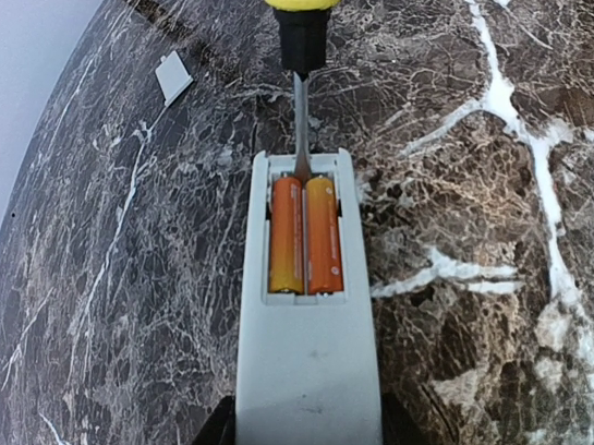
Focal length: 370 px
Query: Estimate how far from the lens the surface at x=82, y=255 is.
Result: That's 245 millimetres.
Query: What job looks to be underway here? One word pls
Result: Prying
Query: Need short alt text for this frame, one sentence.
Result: A screwdriver tip reaches into the open battery compartment of a white handheld device.
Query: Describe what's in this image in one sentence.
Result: A white remote-like device lies on a brown marble-patterned surface with its battery compartment open, showing two orange batteries with the tip of a yellow-and-black-handled screwdriver at one end of them.
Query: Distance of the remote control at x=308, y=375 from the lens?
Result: Estimated at 85 millimetres.
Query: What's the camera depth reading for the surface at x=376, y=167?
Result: 142 millimetres.
